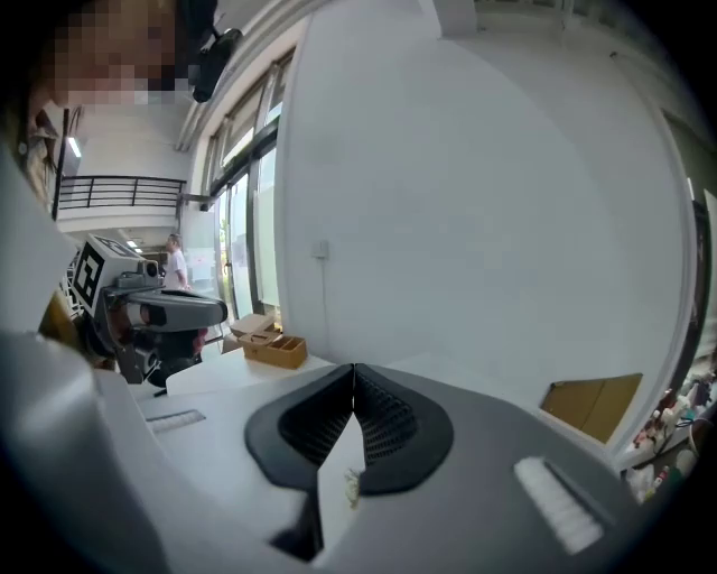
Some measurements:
The range from the camera to the point at 317,339 is 37.9 inches.
The range from the camera to the point at 418,321 is 26.0 inches.
The range from the camera to the point at 230,272 is 85.0 inches.
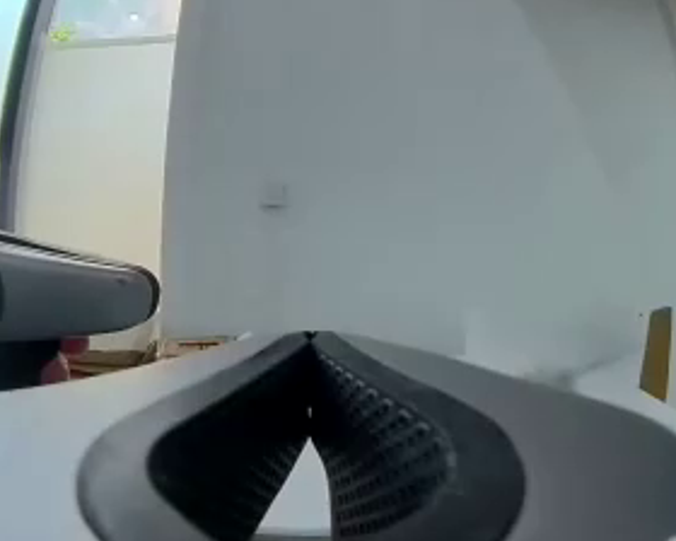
The range from the camera to the point at 353,211 is 48.6 inches.
The range from the camera to the point at 167,10 is 51.6 inches.
The range from the camera to the point at 619,134 is 51.6 inches.
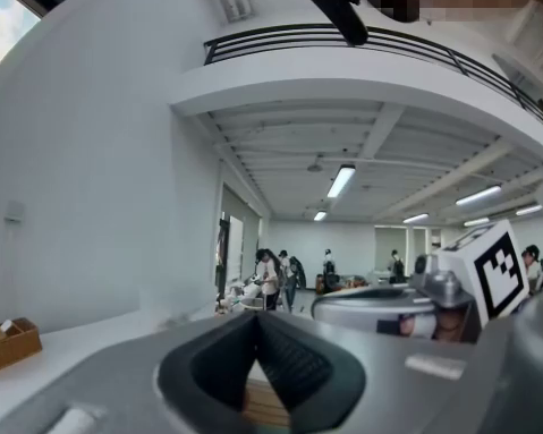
The range from the camera to the point at 107,330 is 18.3 inches.
The range from the camera to the point at 365,227 is 213.7 inches.
The range from the camera to the point at 155,85 is 41.9 inches.
